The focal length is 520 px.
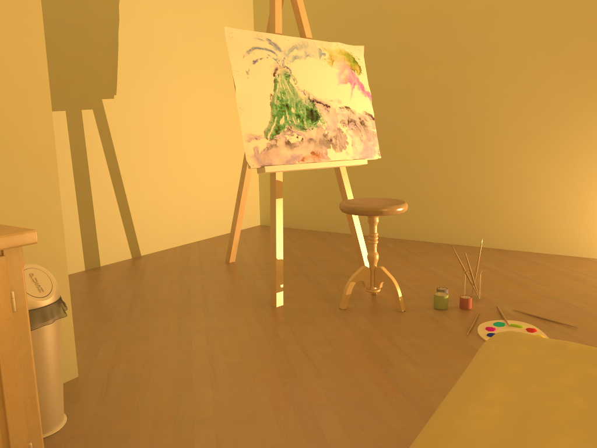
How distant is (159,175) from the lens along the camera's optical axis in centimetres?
406

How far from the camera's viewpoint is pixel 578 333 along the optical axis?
2313mm

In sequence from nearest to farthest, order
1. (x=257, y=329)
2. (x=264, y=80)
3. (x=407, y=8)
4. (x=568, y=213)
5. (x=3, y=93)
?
(x=3, y=93), (x=257, y=329), (x=264, y=80), (x=568, y=213), (x=407, y=8)

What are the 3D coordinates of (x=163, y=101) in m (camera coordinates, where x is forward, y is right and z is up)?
(4.04, -1.05, 0.95)

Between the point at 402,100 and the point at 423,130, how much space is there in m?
0.31

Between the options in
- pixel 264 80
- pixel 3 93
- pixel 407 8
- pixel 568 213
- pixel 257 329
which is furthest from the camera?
pixel 407 8

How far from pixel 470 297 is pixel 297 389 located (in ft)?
3.95

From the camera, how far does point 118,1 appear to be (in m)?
3.62

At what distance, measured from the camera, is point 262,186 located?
512cm

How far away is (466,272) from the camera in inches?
109

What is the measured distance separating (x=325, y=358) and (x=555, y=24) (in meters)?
2.90

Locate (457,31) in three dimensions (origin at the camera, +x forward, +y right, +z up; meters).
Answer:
(3.89, 1.20, 1.45)

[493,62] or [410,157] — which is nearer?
[493,62]

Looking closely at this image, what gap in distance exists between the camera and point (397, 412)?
1690 mm

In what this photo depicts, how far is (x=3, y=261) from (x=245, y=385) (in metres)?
1.08

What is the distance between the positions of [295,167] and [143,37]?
188 cm

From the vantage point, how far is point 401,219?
172 inches

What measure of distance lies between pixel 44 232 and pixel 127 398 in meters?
0.65

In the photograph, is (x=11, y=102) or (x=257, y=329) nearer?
(x=11, y=102)

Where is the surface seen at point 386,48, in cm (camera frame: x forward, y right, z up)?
(421, 72, 143)

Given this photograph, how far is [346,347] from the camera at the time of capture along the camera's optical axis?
221 cm

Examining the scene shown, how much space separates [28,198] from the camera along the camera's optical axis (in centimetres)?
177

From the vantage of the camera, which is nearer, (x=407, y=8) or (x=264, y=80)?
(x=264, y=80)
